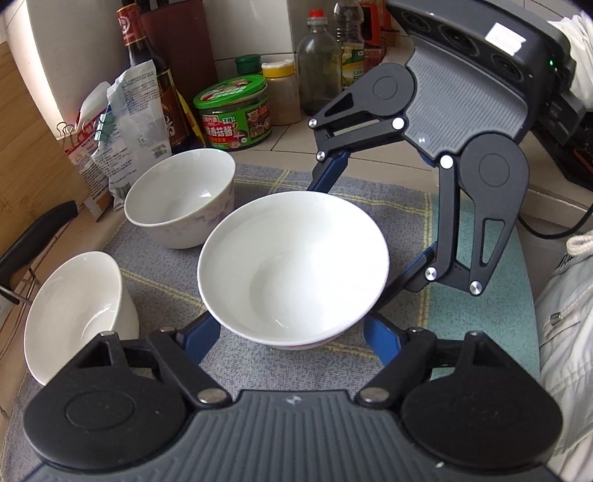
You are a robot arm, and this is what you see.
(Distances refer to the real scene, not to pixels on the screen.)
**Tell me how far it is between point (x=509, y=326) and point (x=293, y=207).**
~0.191 m

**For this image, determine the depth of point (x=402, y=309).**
~0.186 m

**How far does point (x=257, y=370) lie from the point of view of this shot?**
~0.168 m

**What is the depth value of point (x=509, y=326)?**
~0.160 m

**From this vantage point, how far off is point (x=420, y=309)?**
~0.183 m

